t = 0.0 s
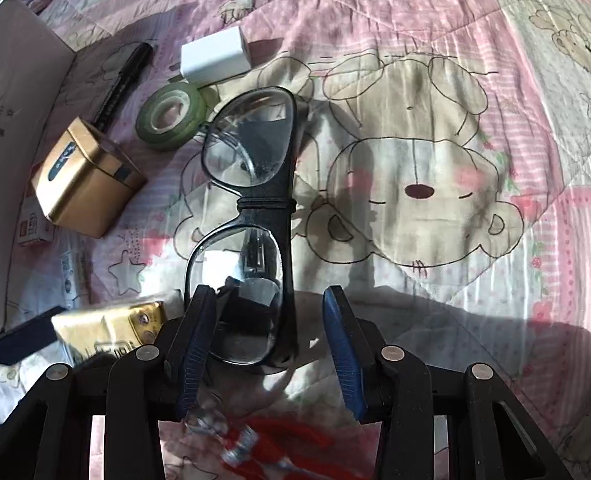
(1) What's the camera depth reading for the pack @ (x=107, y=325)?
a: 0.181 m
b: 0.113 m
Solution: b: 0.113 m
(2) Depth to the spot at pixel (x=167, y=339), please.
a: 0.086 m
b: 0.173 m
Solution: a: 0.086 m
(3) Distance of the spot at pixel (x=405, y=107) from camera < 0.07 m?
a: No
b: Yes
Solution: a: No
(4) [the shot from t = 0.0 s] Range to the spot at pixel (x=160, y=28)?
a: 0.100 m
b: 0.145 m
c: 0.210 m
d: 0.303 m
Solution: c: 0.210 m
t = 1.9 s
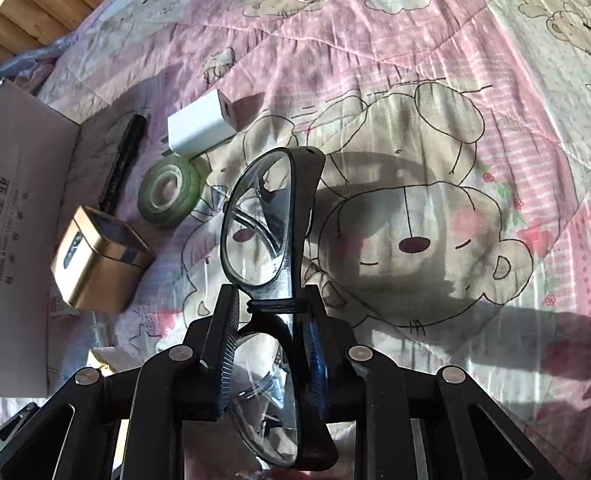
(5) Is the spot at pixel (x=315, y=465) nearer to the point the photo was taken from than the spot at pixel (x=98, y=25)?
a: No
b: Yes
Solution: b: Yes
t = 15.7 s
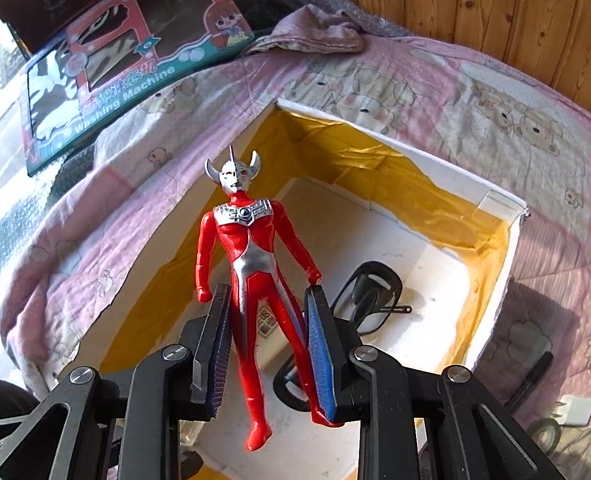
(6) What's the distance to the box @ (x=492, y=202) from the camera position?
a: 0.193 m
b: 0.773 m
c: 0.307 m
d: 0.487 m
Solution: a: 0.193 m
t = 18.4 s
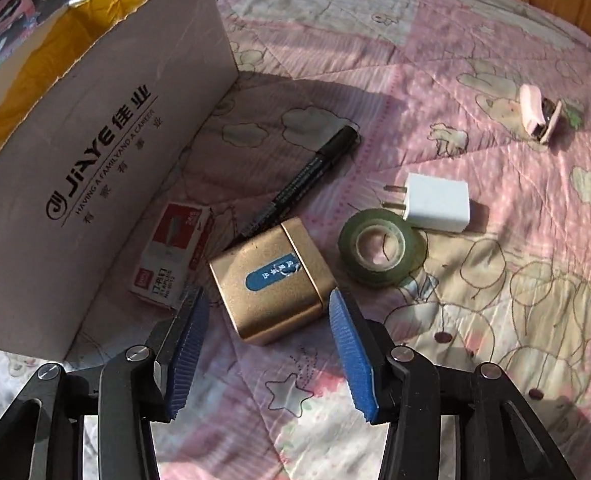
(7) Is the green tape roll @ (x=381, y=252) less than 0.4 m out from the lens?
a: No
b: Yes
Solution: b: Yes
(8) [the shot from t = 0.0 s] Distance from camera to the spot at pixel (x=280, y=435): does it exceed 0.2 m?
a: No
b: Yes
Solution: a: No
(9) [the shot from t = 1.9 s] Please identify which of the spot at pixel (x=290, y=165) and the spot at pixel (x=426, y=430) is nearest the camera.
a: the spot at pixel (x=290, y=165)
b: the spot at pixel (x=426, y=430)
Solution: b: the spot at pixel (x=426, y=430)
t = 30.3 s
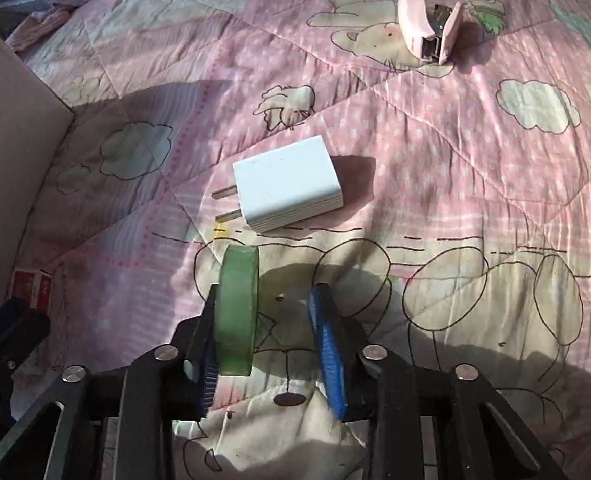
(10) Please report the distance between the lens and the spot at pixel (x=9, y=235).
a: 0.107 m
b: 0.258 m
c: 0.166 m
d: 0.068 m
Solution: c: 0.166 m
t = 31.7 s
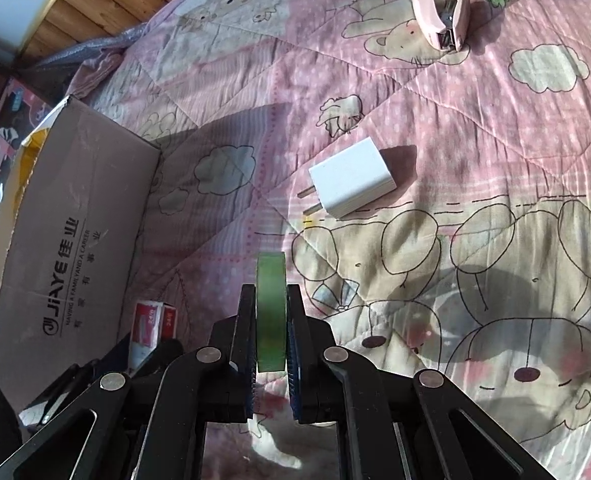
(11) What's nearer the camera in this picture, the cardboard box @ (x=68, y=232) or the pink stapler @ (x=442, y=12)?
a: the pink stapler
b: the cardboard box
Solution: a: the pink stapler
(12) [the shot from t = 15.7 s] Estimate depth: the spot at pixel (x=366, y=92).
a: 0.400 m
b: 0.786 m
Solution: a: 0.400 m
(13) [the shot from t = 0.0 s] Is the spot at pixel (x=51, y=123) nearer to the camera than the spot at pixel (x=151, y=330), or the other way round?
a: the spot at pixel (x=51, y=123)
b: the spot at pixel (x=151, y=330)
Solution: b: the spot at pixel (x=151, y=330)
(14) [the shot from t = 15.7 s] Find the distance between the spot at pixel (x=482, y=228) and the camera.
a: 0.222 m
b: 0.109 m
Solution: a: 0.222 m
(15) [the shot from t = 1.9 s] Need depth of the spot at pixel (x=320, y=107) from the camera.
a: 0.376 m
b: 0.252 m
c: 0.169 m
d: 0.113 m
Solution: c: 0.169 m
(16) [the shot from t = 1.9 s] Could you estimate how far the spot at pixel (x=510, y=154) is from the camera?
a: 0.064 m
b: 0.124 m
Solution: b: 0.124 m
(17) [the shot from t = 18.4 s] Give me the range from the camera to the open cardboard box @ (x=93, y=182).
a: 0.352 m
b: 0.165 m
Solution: b: 0.165 m
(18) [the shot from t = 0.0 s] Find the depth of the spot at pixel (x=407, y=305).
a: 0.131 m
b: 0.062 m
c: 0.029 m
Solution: a: 0.131 m
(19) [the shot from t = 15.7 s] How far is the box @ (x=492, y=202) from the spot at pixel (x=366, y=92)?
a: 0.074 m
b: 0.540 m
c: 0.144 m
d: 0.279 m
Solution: d: 0.279 m
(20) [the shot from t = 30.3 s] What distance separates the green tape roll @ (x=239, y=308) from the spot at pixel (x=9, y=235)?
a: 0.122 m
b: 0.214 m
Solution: b: 0.214 m
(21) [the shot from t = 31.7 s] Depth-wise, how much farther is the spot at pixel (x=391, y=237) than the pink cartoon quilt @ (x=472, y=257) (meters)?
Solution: 0.024 m
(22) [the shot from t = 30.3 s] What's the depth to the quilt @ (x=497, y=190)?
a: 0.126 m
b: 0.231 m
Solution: a: 0.126 m
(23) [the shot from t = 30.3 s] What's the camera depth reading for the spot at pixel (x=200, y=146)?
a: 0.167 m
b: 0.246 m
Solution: a: 0.167 m
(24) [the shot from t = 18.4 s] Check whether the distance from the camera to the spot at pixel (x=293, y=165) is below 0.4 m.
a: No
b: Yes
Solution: b: Yes
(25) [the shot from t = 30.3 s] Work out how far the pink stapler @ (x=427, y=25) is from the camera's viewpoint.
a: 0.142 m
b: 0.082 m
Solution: a: 0.142 m
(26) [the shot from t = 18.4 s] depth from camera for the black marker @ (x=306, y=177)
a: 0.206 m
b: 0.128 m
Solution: a: 0.206 m
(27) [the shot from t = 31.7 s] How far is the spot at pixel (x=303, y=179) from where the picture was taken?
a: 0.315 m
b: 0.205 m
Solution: b: 0.205 m
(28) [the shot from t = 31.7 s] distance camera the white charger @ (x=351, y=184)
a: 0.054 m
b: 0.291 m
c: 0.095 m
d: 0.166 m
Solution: d: 0.166 m
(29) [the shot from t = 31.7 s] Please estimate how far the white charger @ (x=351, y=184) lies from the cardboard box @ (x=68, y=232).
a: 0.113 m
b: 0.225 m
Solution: b: 0.225 m
